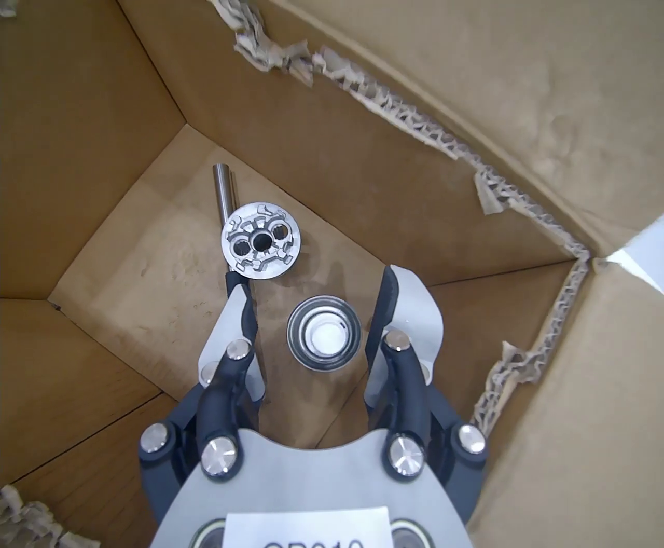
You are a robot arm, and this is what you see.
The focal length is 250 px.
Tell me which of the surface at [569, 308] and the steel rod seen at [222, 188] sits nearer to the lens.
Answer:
surface at [569, 308]
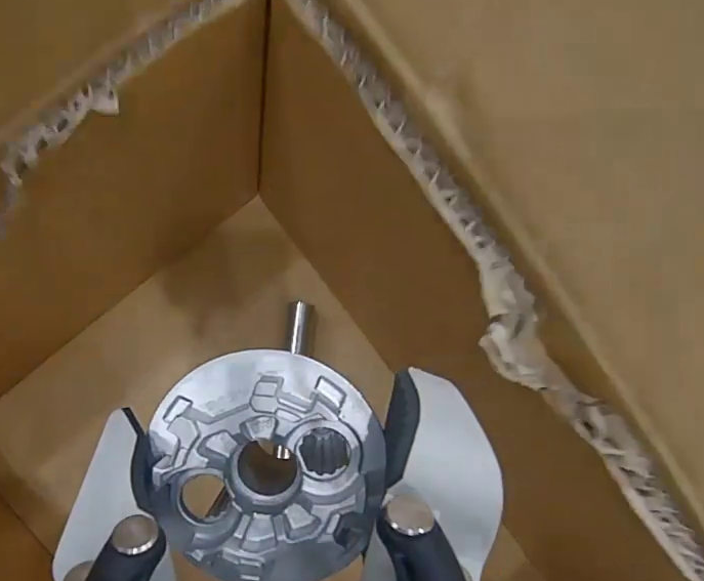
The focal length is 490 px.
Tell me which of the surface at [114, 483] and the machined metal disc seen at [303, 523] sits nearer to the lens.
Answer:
surface at [114, 483]
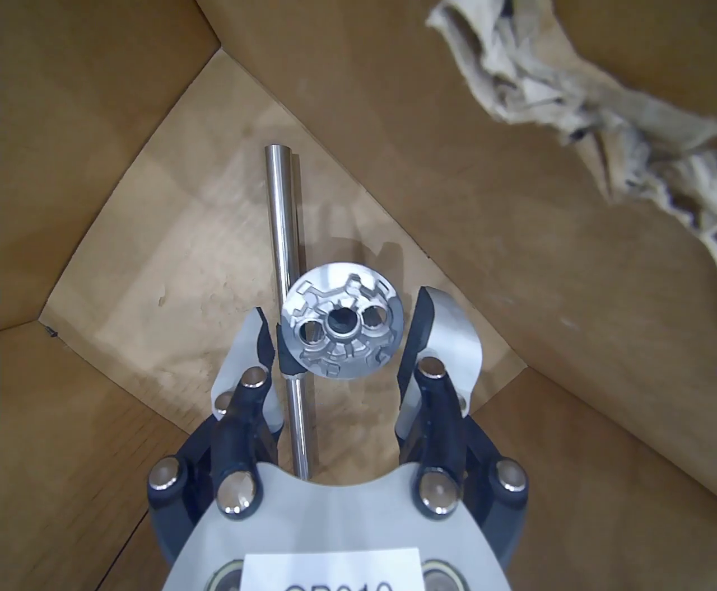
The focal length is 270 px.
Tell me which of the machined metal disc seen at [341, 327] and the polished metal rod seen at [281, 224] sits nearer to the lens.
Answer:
machined metal disc
